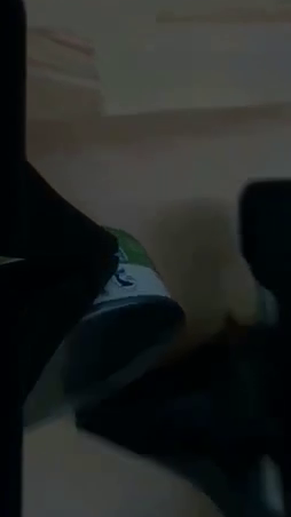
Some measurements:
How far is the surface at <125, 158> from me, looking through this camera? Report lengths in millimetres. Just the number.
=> 177
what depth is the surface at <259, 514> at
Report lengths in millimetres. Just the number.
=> 133
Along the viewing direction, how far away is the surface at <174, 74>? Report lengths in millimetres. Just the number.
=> 176
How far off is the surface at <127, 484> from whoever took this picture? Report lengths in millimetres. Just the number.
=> 194
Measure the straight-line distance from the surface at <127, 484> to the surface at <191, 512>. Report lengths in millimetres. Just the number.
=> 38
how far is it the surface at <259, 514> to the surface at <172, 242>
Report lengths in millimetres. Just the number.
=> 111
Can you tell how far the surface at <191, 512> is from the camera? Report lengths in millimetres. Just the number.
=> 201
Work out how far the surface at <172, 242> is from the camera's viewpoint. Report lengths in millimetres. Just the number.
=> 185
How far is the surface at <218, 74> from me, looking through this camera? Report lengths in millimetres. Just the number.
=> 180
